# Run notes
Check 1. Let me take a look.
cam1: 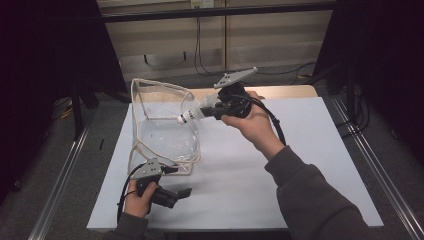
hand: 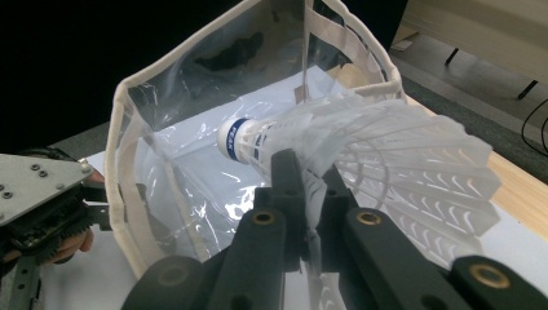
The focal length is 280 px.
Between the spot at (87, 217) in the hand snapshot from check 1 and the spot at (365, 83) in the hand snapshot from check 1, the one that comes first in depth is the spot at (87, 217) in the hand snapshot from check 1.
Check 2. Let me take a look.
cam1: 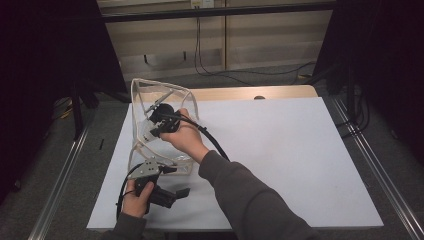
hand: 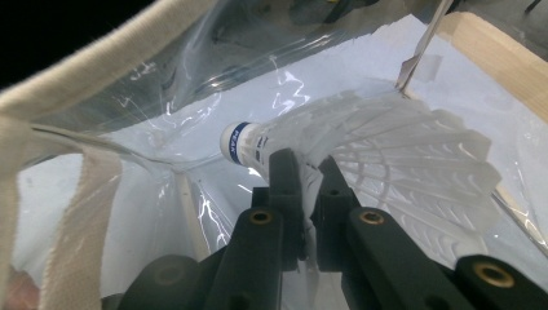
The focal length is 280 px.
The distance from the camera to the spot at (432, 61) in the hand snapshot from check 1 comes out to 68.8 inches.
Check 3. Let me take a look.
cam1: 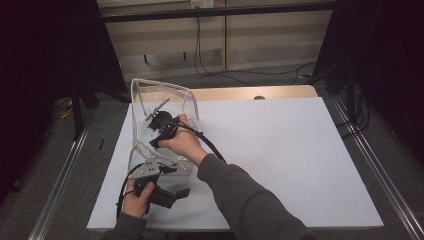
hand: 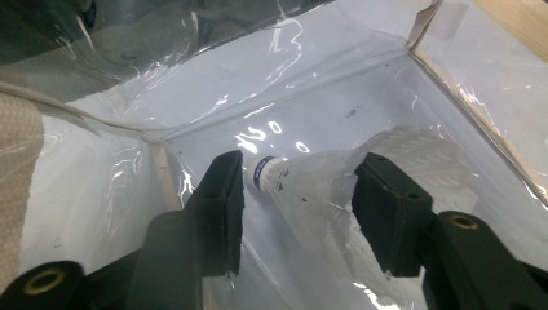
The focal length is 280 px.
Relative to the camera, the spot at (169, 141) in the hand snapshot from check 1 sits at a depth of 17.2 inches.
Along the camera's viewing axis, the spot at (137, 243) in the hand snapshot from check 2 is 9.0 inches out.
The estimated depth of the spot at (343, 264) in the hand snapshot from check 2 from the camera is 3.0 inches.
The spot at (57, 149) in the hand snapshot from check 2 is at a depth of 2.8 inches.
